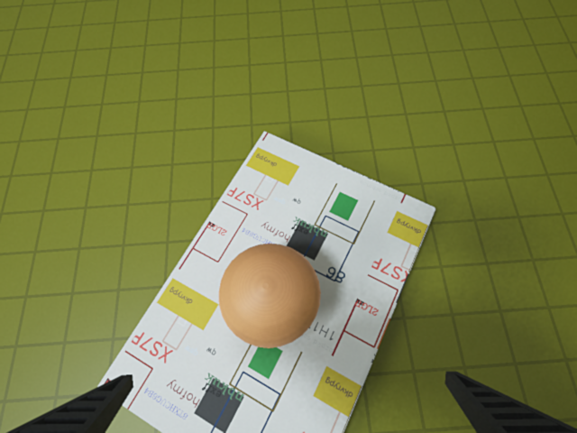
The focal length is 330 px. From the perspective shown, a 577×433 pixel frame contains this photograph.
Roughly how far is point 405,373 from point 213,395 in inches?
4.70

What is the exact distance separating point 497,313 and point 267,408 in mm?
161

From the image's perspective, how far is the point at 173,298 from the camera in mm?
216

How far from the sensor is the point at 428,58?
11.83 inches

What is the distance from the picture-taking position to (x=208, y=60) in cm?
30.5

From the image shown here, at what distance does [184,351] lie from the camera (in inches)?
8.04

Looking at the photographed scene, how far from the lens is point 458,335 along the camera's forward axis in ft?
0.717

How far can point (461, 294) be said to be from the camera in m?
0.228

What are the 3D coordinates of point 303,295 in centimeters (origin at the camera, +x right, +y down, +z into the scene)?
(0.7, 3.9, 16.6)

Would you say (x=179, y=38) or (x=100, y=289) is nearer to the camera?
(x=100, y=289)

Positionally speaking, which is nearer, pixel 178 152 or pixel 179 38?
pixel 178 152

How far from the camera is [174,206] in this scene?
0.837 feet

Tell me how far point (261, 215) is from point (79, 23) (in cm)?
27.9

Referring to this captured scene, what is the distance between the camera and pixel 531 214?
247mm

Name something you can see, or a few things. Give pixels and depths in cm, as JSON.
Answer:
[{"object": "ball", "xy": [269, 295], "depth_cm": 16.0}, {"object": "book", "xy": [345, 334], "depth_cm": 20.6}]

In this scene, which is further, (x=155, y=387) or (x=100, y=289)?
(x=100, y=289)

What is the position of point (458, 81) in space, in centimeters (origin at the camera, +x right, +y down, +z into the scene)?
(14.8, -11.8, 29.1)

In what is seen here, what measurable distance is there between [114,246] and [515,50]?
380mm
